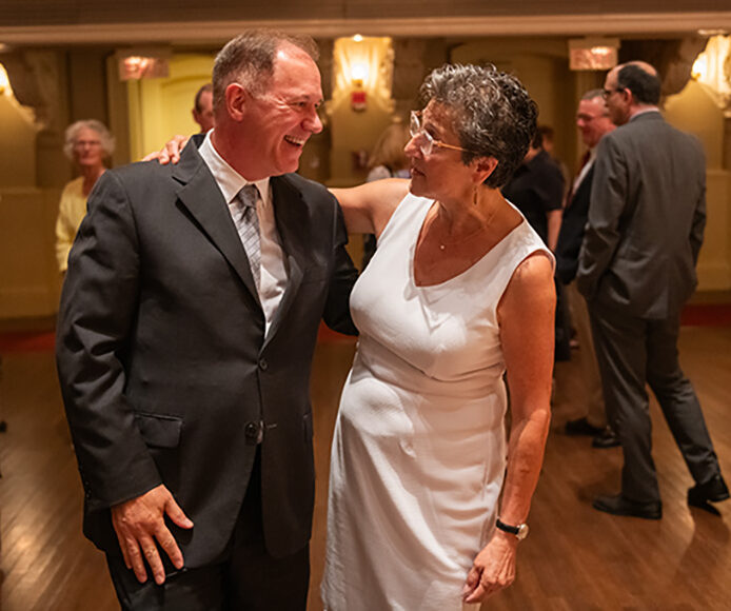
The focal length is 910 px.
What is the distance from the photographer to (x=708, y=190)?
1089 cm

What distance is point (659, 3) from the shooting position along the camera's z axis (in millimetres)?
6855

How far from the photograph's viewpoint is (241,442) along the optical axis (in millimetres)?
1870

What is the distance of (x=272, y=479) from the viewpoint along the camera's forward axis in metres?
1.91

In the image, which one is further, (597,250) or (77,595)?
(597,250)

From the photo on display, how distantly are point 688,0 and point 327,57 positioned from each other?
3075 mm

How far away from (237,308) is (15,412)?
4.64m

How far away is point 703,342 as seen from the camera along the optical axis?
25.6 ft

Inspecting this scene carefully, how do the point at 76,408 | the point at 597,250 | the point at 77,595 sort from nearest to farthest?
the point at 76,408 → the point at 77,595 → the point at 597,250

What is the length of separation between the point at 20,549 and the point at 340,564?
2.24m

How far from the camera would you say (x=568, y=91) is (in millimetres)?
11938

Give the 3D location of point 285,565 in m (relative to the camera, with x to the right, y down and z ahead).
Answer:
(-0.18, 0.58, 2.05)

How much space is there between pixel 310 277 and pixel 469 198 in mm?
381

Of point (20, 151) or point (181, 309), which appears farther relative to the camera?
point (20, 151)

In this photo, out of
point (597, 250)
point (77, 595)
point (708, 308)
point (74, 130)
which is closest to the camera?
point (77, 595)

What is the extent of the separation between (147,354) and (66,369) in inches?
6.2

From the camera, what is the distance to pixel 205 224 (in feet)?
5.93

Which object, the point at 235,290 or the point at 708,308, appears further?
the point at 708,308

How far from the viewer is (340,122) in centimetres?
1098

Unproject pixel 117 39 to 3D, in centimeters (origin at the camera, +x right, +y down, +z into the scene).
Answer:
(-190, -203, 698)

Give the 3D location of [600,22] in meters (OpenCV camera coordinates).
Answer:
(1.76, -2.12, 6.84)

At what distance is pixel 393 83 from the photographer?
10.0 meters

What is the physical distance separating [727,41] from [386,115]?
412cm
